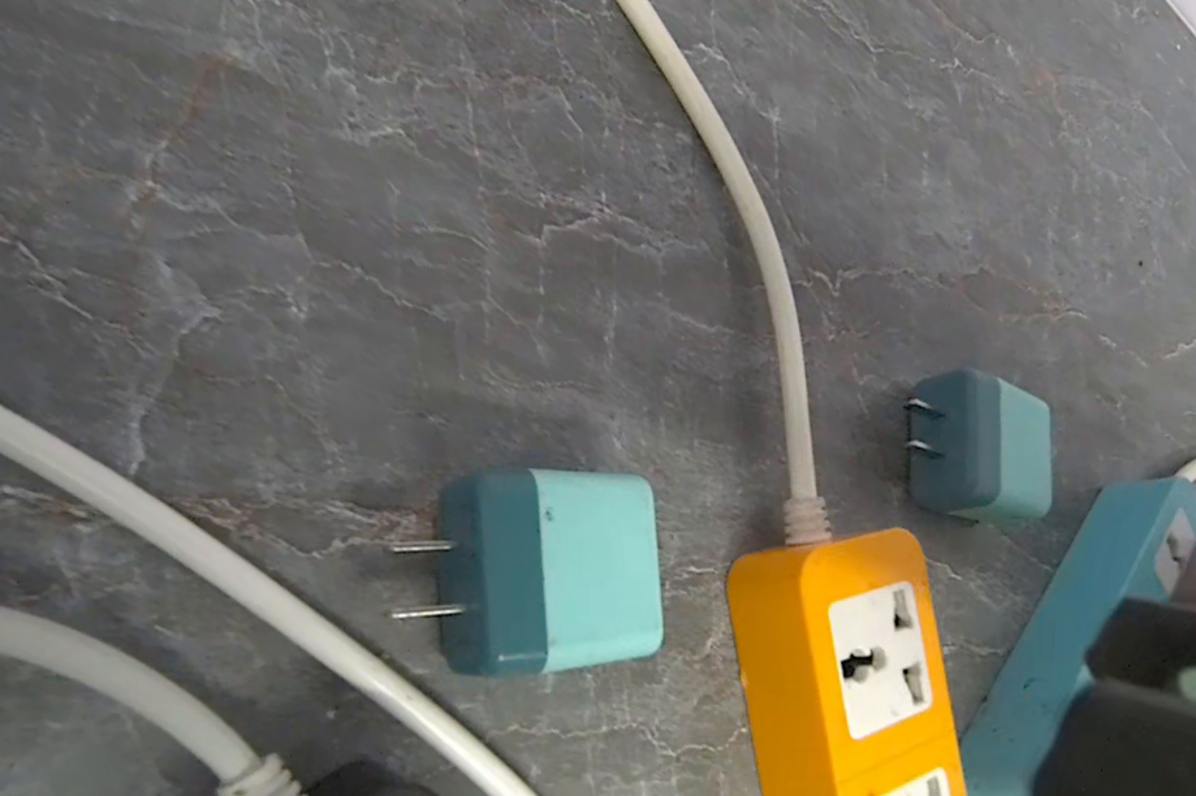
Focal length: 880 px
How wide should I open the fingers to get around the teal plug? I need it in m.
0.050 metres.

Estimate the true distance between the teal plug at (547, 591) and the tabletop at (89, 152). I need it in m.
0.121 metres.

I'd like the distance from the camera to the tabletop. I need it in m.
0.172 metres.

